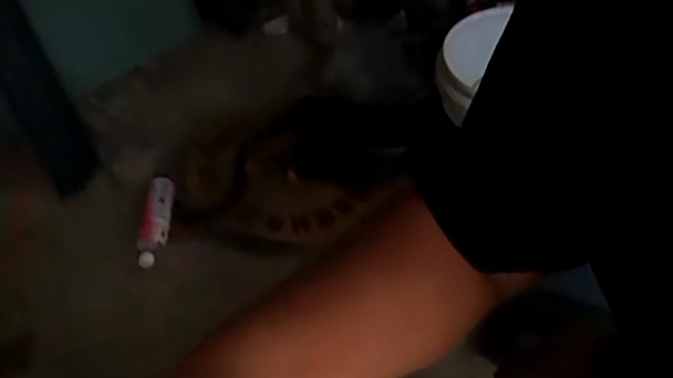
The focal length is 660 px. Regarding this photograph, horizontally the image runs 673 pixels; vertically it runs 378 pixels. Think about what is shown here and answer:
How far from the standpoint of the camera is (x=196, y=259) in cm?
146.8

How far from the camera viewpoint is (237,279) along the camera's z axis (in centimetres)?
144.4

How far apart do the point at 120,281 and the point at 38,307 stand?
18.2 centimetres

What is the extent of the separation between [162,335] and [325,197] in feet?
1.541

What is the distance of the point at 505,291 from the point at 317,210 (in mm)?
1067

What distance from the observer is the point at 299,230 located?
1.462 meters

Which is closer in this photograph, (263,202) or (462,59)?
(462,59)

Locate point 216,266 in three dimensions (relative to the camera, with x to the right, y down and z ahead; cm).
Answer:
(-26.4, 17.2, 145.0)

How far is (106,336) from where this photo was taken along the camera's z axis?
1.466m

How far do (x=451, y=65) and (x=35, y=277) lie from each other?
0.985 m

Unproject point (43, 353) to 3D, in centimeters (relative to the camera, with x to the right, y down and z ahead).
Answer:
(-63.9, 35.9, 143.6)

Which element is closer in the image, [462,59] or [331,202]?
[462,59]

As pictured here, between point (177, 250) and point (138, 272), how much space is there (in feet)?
0.314

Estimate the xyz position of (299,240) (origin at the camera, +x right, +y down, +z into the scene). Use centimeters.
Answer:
(-8.2, 11.4, 146.1)

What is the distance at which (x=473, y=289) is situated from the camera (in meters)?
0.418

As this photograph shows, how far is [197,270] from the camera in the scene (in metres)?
1.452

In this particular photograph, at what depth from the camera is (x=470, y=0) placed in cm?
166.1

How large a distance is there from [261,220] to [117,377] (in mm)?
474

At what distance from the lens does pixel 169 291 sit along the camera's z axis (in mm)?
1425

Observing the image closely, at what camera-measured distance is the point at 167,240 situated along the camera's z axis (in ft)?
4.876

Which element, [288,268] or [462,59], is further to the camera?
[288,268]
